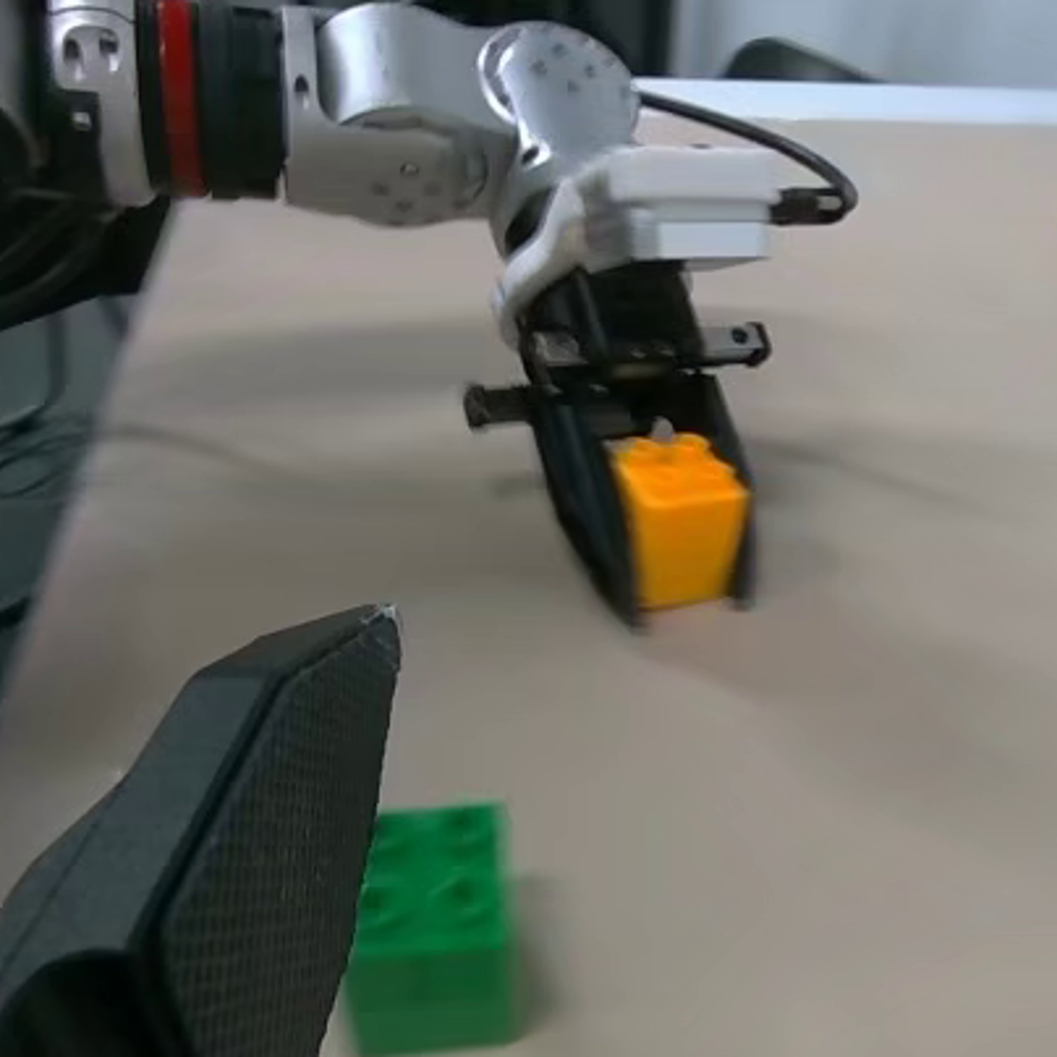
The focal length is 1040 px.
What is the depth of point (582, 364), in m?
0.307
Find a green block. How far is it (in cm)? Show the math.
Position in the image: (430, 969)
Opposite edges: (417, 812), (437, 1047)
Apparent size = √((437 − 417)² + (1047 − 812)²) = 236 px
True size ≈ 4.3 cm
Depth = focal length × true size / apparent size = 1040 × 4.3 / 236 = 18.9 cm
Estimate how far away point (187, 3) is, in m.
0.291
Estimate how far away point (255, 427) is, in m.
0.359
